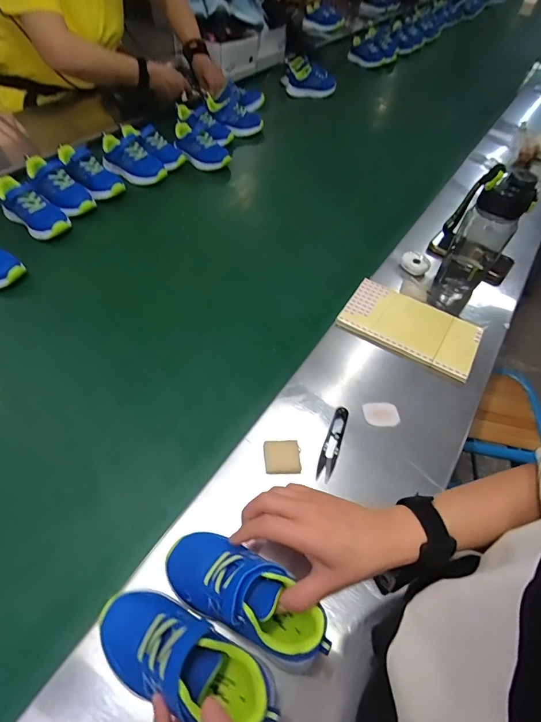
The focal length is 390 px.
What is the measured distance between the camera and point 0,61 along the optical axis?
3.298 ft

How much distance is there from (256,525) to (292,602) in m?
0.07

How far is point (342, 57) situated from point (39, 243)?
1534mm

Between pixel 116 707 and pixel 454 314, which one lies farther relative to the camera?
pixel 454 314

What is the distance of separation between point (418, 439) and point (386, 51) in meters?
1.69

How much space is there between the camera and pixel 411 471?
49.1cm

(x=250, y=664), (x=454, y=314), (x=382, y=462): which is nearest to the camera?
(x=250, y=664)

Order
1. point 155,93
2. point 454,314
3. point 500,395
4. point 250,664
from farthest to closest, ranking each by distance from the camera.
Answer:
point 155,93
point 500,395
point 454,314
point 250,664

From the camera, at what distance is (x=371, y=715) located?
0.33 meters

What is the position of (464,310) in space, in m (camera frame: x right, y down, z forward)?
(0.338, -0.088, 0.678)

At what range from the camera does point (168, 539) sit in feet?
1.39

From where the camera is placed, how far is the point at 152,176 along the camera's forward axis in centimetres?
89.2

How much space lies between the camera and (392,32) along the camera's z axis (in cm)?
160.3

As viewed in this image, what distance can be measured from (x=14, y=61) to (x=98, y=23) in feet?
0.77

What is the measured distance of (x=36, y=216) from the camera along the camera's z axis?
71.6 centimetres

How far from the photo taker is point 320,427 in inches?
20.04

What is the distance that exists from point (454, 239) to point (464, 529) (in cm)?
53.4

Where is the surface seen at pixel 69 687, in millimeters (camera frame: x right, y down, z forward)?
(-180, 294, 350)

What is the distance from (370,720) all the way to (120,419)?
1.476 ft

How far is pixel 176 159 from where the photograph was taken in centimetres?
91.8

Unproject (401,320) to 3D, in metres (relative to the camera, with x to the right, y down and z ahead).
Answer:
(0.231, -0.070, 0.686)

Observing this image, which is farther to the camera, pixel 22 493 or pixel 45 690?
pixel 22 493

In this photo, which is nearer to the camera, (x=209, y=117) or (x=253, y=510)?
(x=253, y=510)
